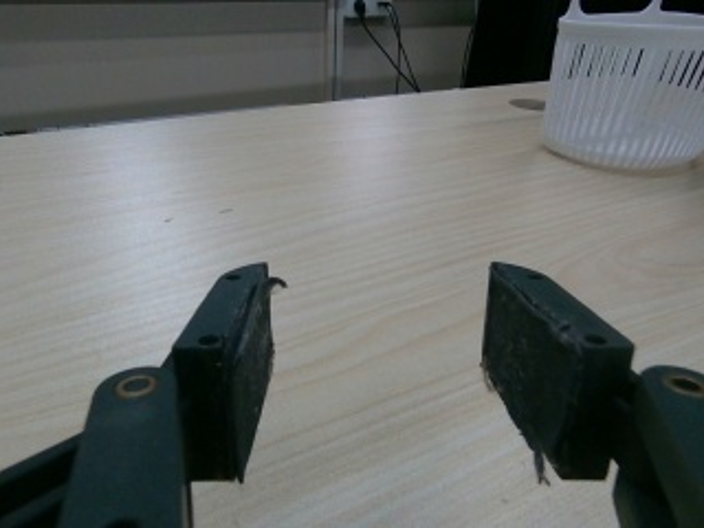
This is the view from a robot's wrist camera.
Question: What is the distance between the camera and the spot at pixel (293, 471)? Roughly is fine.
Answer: 14 centimeters

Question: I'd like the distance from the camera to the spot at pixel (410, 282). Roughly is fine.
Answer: 23 centimeters

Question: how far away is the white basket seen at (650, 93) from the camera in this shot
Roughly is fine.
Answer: 34 centimeters

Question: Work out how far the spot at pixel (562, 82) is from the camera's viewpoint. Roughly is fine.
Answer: 37 centimeters

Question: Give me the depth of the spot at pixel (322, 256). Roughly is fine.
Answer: 25 centimeters

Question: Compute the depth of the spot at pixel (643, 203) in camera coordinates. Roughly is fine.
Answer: 32 centimeters

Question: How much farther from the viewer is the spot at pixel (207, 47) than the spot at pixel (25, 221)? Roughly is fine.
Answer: 117 centimeters

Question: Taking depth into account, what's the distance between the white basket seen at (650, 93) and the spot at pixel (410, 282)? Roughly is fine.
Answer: 25 centimeters

